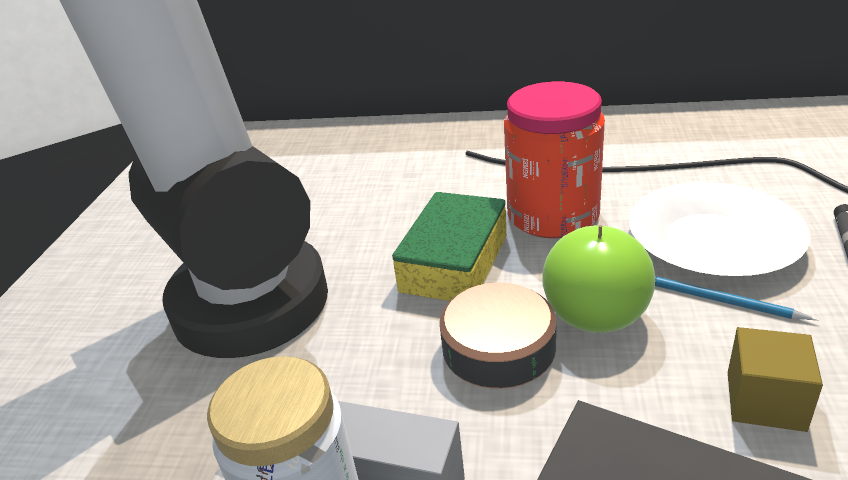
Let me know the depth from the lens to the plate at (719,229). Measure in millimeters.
609
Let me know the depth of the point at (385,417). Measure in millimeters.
406
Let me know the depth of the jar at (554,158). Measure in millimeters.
577
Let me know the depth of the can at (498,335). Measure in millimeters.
481
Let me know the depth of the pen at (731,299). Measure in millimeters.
529
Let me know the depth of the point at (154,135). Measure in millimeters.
455
